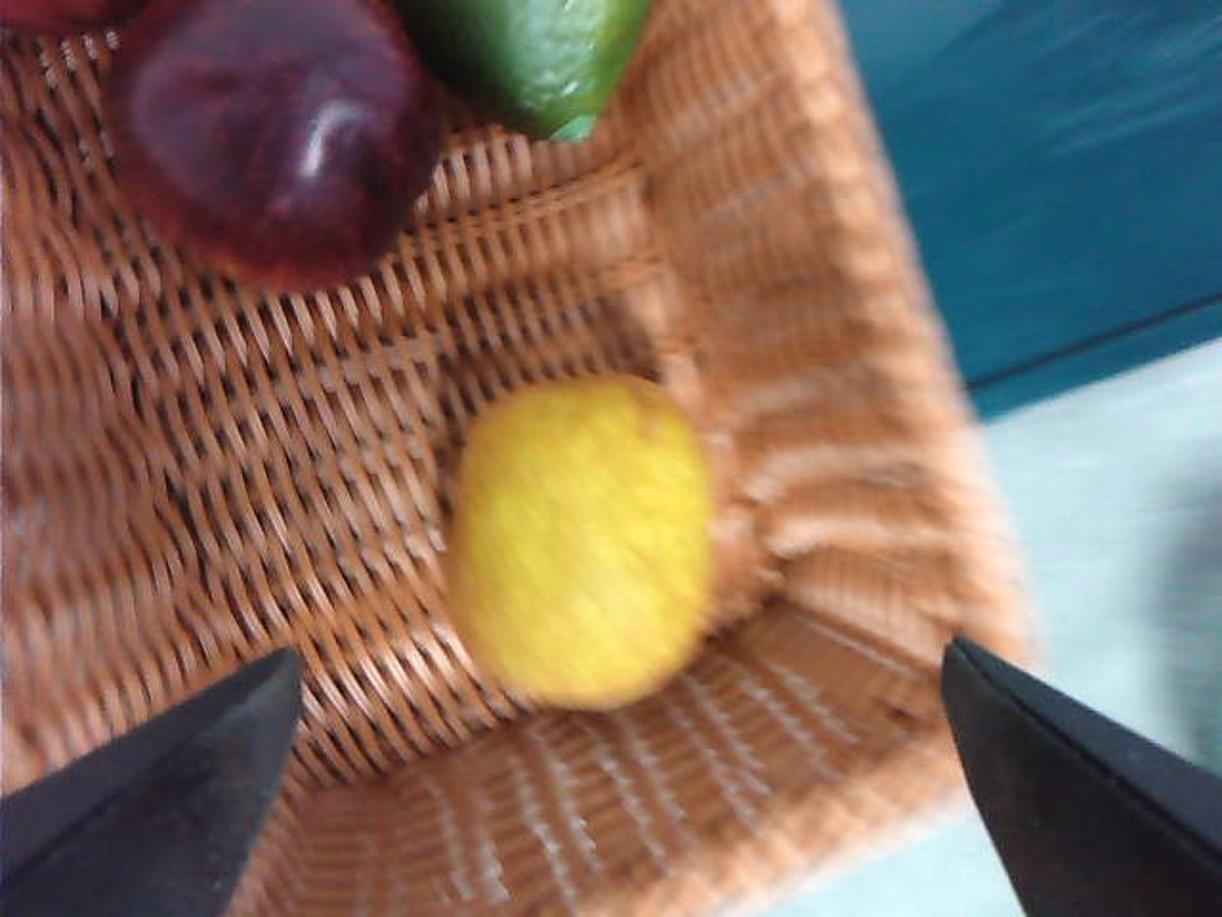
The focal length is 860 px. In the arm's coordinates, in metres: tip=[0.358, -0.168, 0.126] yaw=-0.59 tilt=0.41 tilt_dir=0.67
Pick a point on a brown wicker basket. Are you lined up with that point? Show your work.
Brown wicker basket: at (231, 453)
Where the gripper would land: (601, 620)
Error right in the image ≈ -0.080 m
Error up in the image ≈ 0.034 m
Image right, in the arm's axes = (cos(yaw), sin(yaw)) = (cos(-0.59), sin(-0.59)) = (0.831, -0.556)
Image up, in the arm's axes = (-sin(yaw), cos(yaw)) = (0.556, 0.831)
Move = error right × image right + error up × image up = -0.080 × (0.831, -0.556) + 0.034 × (0.556, 0.831) = (-0.048, 0.073) m
New position = tip + move = (0.358, -0.168) + (-0.048, 0.073) = (0.310, -0.095) m
Distance to move = √((-0.048)² + 0.073²) = 0.087 m
Lined up (within 0.02 m)? 0.087 ≥ 0.02, so no
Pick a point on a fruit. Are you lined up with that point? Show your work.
Fruit: at (579, 533)
Where the gripper would land: (601, 620)
Error right in the image ≈ -0.004 m
Error up in the image ≈ 0.017 m
Image right, in the arm's axes = (cos(yaw), sin(yaw)) = (cos(-0.59), sin(-0.59)) = (0.831, -0.556)
Image up, in the arm's axes = (-sin(yaw), cos(yaw)) = (0.556, 0.831)
Move = error right × image right + error up × image up = -0.004 × (0.831, -0.556) + 0.017 × (0.556, 0.831) = (0.006, 0.016) m
New position = tip + move = (0.358, -0.168) + (0.006, 0.016) = (0.364, -0.152) m
Distance to move = √(0.006² + 0.016²) = 0.017 m
Lined up (within 0.02 m)? 0.017 < 0.02, so yes
